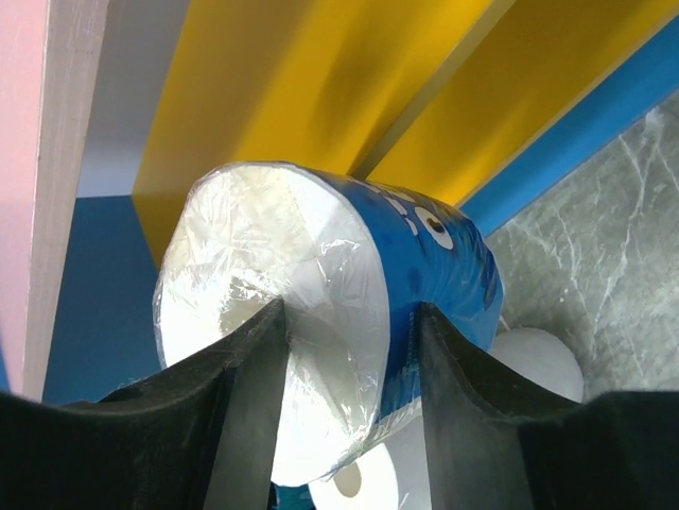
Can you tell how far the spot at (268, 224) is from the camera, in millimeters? 146 mm
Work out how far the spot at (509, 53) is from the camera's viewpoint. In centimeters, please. 29.2 cm
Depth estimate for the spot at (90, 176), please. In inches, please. 18.0 in
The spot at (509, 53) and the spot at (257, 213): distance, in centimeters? 23.1 cm
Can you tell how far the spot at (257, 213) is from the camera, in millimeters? 148 mm
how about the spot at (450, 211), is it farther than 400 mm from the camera no
